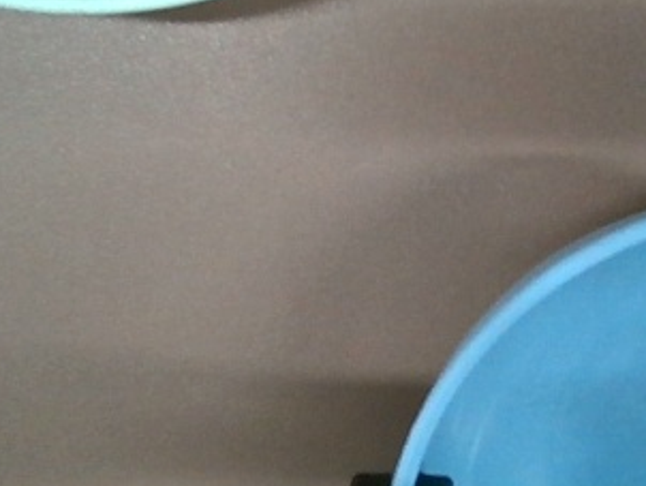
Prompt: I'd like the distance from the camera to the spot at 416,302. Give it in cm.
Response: 19.1 cm

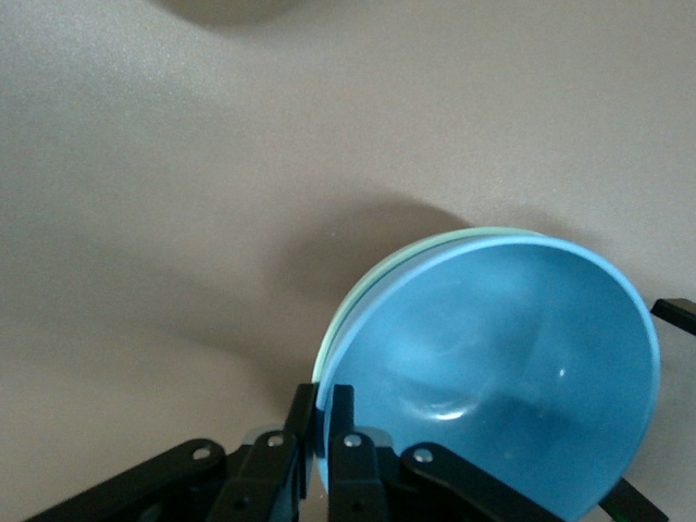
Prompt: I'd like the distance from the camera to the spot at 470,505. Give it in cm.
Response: 9.2 cm

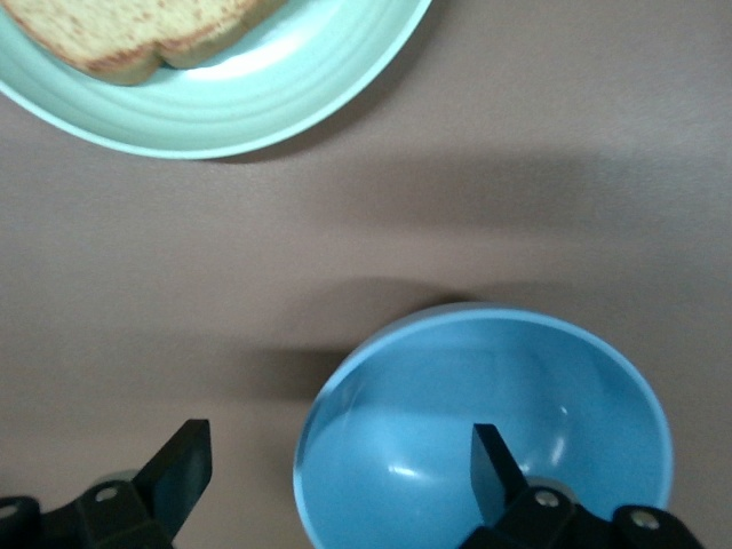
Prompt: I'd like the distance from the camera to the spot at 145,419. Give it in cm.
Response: 22.0 cm

